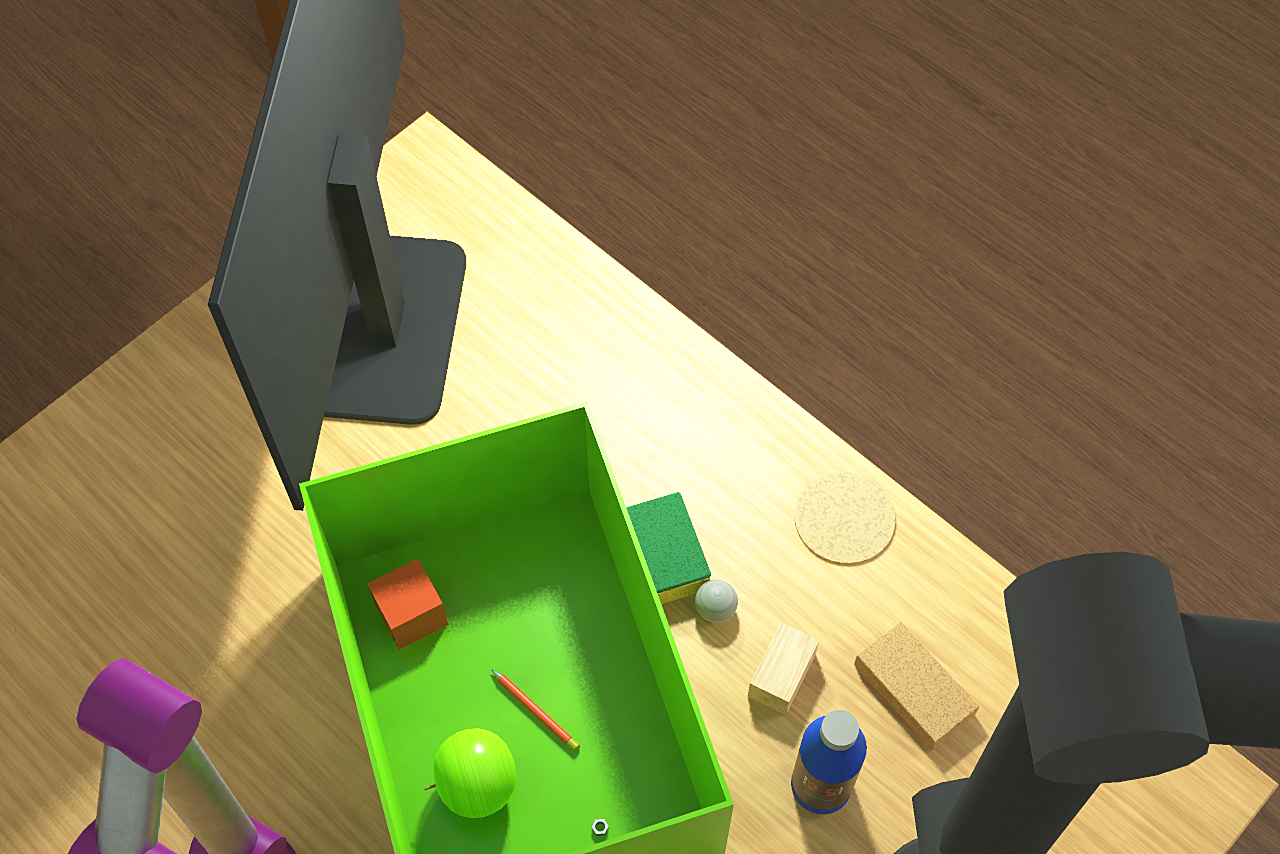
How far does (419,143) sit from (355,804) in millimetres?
735

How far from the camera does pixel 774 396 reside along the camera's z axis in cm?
165.2

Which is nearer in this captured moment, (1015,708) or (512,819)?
(1015,708)

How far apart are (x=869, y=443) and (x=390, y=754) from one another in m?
1.138

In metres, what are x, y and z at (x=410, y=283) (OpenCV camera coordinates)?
(-0.238, -0.149, 1.705)

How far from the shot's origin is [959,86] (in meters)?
2.749

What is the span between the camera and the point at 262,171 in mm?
1239

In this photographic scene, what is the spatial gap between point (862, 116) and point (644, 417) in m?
1.244

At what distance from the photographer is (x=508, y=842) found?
143.3 centimetres

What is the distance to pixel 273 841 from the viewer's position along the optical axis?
4.283 ft

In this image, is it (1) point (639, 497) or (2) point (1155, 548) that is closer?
(1) point (639, 497)

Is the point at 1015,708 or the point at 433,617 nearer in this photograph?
the point at 1015,708

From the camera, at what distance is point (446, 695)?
1.498 meters

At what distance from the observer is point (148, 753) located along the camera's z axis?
1023mm

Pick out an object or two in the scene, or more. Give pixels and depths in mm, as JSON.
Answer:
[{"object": "block", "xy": [783, 668], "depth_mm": 1476}, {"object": "ball", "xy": [716, 601], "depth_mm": 1504}]

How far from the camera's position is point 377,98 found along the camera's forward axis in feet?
5.260

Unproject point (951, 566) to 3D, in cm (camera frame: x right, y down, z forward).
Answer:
(29.6, 13.3, 156.3)

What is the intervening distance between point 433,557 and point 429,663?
10.7 cm
